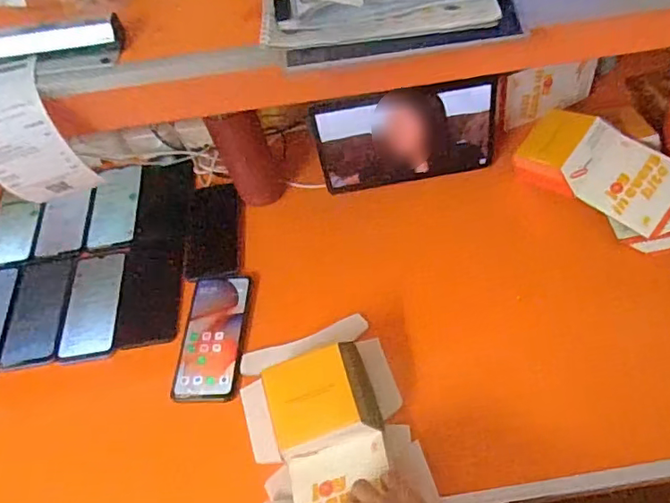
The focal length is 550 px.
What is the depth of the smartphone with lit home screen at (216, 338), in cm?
70.6
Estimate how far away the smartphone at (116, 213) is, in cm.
83.1
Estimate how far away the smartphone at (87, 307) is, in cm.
75.4
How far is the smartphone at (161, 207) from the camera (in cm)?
83.0
